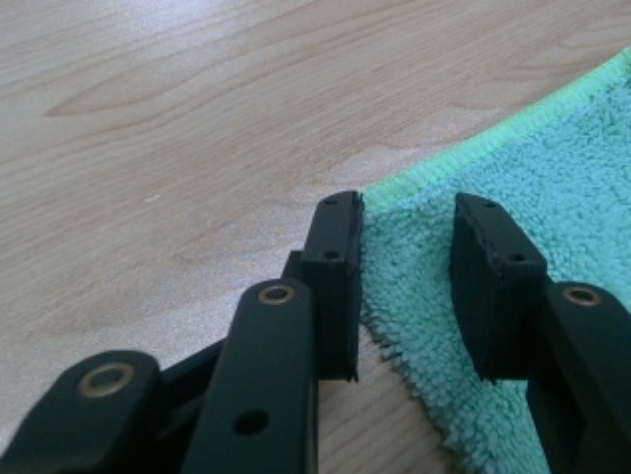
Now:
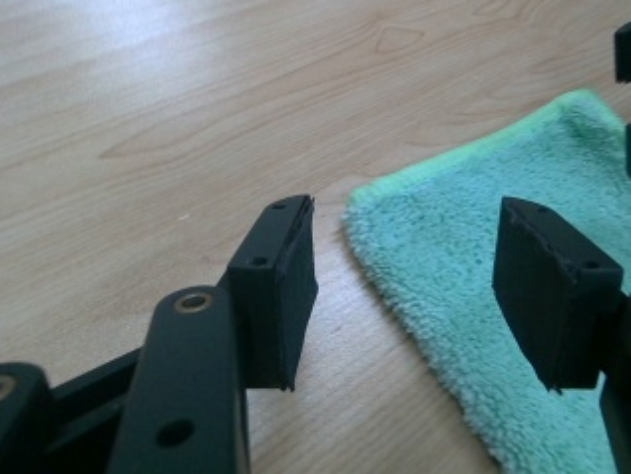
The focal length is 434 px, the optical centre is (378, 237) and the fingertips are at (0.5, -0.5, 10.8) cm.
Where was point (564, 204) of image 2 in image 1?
out of view
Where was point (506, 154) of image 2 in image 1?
[554, 135]
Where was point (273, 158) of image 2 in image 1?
[274, 121]
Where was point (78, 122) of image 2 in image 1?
[21, 67]
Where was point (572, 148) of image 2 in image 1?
out of view
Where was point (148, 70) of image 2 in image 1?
[118, 0]
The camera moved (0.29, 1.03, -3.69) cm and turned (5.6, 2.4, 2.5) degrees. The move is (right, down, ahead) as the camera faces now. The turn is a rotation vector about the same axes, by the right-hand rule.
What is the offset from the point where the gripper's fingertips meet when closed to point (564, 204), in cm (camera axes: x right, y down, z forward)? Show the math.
Same point in image 1: out of view, so can't triangulate
Depth by eye ≈ 17.0 cm
Right of the camera = (x − centre x) × depth / focal length = (564 − 378) × 17.0 / 434 = 7.3 cm
Down from the camera = (y − centre y) × depth / focal length = (204 − 237) × 17.0 / 434 = -1.3 cm
From the fingertips = (right, down, depth) − fingertips = (7.3, -1.3, 17.0) − (0.5, -0.5, 10.8) = (6.8, -0.8, 6.2) cm
Is that point where the fingertips would close? no
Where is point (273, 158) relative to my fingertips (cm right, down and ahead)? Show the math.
Same point in image 1: (274, 121)
Lens distortion: small
With the camera's turn undone = (274, 121) rotated by (-5.6, -2.4, -2.5) degrees = (253, 169)
Shift in x = 253 − 273 = -20 px
Pixels from centre = 253 − 378 = -125 px
Depth = (focal length × move right − pixels from centre × move ahead) / shift = (434 × 0.29 − (-125) × (-3.69)) / (-20) = (125.86 − 461.25) / (-20) = -335.39 / (-20) = 16.8 cm
Right of the camera = (x − centre x) × depth / focal length = (273 − 378) × 16.8 / 434 = -4.1 cm
Down from the camera = (y − centre y) × depth / focal length = (158 − 237) × 16.8 / 434 = -3.1 cm
From the fingertips = (right, down, depth) − fingertips = (-4.1, -3.1, 16.8) − (0.5, -0.5, 10.8) = (-4.6, -2.6, 6.0) cm
Is that point where the fingertips would close? no
